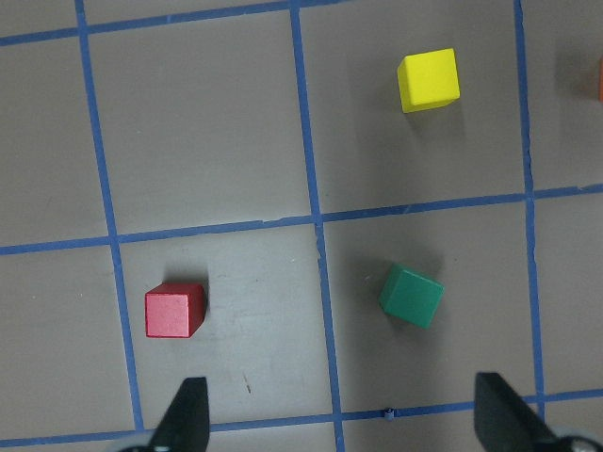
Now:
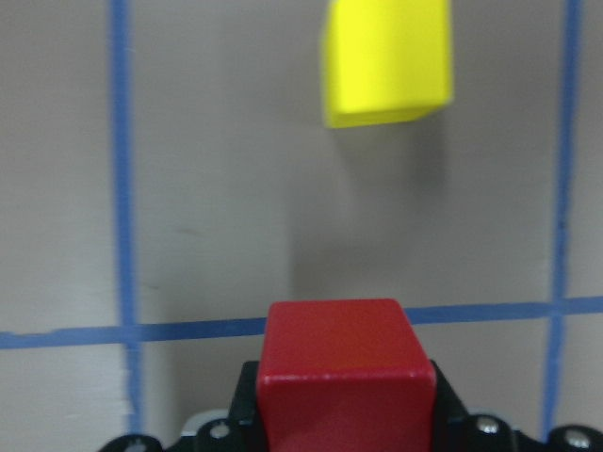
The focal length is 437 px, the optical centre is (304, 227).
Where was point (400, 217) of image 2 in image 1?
[445, 154]
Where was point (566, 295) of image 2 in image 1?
[534, 189]
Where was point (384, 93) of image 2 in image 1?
[434, 95]
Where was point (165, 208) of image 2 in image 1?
[331, 157]
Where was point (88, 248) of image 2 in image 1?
[296, 178]
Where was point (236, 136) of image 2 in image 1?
[363, 121]
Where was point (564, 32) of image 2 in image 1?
[521, 57]
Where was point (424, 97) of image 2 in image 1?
[451, 95]
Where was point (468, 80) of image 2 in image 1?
[474, 85]
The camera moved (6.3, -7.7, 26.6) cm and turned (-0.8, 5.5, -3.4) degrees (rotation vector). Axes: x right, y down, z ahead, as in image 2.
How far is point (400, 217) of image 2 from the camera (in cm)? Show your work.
Match in image 1: (445, 154)
Lens distortion: small
Without the rotation = (445, 154) rotated by (0.8, -5.5, 3.4) degrees = (404, 157)
Parallax in y = 157 - 217 = -60 px
Pixels from centre = 157 - 227 = -70 px
Depth = (focal length * move down - pixels from centre * move ahead) / parallax = (437 * (-7.7) - (-70) * 26.6) / (-60) = (-3364.9 - (-1862)) / (-60) = -1502.9 / (-60) = 25.0 cm
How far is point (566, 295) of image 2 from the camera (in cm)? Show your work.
Match in image 1: (534, 189)
Lens distortion: small
Without the rotation = (534, 189) rotated by (0.8, -5.5, 3.4) degrees = (485, 197)
Parallax in y = 197 - 295 = -98 px
Pixels from centre = 197 - 227 = -30 px
Depth = (focal length * move down - pixels from centre * move ahead) / parallax = (437 * (-7.7) - (-30) * 26.6) / (-98) = (-3364.9 - (-798)) / (-98) = -2566.9 / (-98) = 26.2 cm
